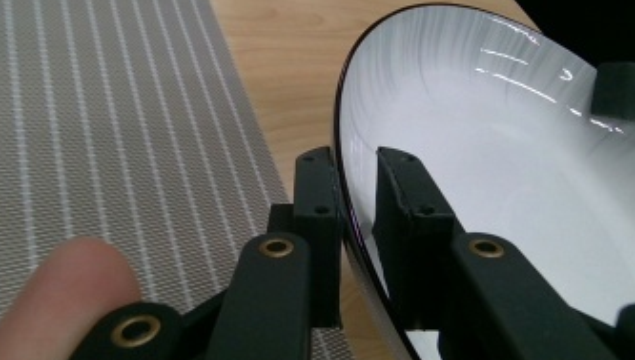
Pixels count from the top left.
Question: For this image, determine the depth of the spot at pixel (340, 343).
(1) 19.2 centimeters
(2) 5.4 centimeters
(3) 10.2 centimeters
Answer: (1)

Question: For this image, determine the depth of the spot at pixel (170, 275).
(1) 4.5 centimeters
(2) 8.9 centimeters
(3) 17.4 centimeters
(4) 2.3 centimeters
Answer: (3)

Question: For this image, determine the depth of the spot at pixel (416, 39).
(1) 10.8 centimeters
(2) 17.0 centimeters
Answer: (2)

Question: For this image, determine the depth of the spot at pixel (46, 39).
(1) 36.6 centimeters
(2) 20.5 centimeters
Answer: (2)

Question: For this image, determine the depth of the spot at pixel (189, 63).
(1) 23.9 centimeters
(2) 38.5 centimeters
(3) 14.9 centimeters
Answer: (1)

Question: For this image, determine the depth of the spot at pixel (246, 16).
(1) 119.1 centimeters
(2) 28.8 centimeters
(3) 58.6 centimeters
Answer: (2)

